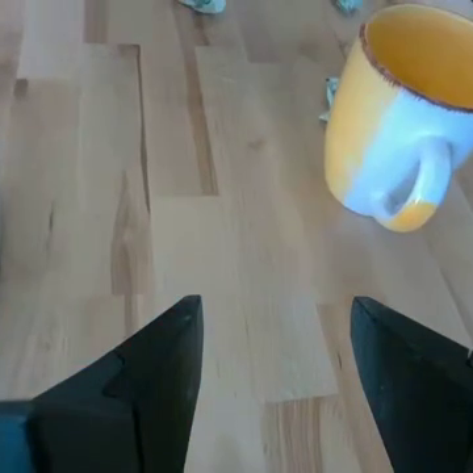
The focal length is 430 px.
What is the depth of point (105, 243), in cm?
24.1
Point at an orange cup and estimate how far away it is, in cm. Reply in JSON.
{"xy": [421, 112], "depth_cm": 19.2}
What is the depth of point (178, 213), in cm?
25.9
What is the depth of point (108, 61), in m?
0.32
